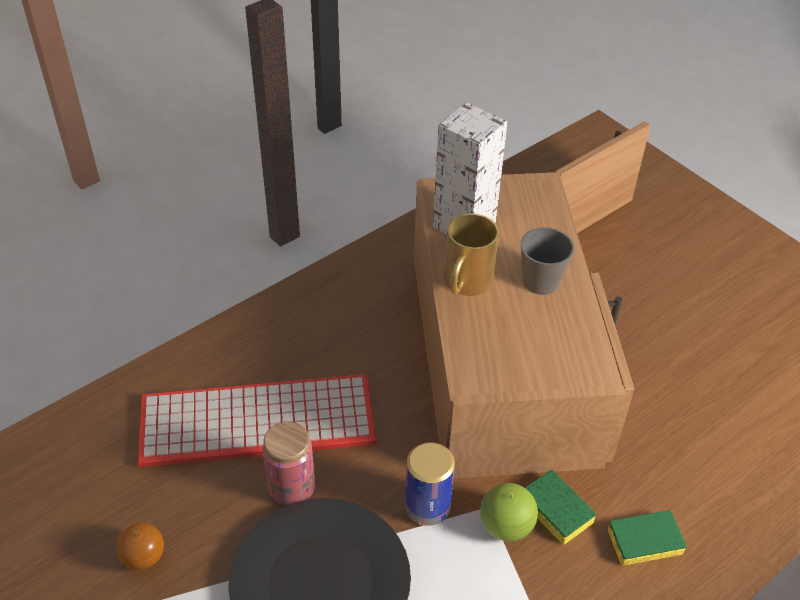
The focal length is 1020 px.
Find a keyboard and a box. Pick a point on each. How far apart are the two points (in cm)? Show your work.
Keyboard: pixel (249, 416), depth ≈ 158.0 cm
Box: pixel (468, 165), depth ≈ 149.1 cm
Offset across the image ≈ 50.4 cm
Depth offset = 158.0 - 149.1 = 8.9 cm
Distance = sqrt(offset across the image^2 + depth offset^2) = sqrt(50.4^2 + 8.9^2) = 51.2 cm
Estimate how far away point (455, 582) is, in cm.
141.0
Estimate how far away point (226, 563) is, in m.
1.426
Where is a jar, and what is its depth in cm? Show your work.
Position in the image: (288, 463)
Opposite edges: (265, 465), (312, 460)
Apparent span = sqrt((312 - 265)^2 + (465 - 460)^2) = 47 px
Actual span ≈ 6.5 cm
Distance = focal length * actual span / apparent span = 1020 * 6.5 / 47 = 141.1 cm
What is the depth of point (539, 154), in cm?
204.6
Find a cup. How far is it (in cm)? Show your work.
Position in the image: (545, 251)
Opposite edges: (547, 228), (547, 294)
Apparent span = 294 - 228 = 66 px
Actual span ≈ 9.9 cm
Distance = focal length * actual span / apparent span = 1020 * 9.9 / 66 = 153.0 cm
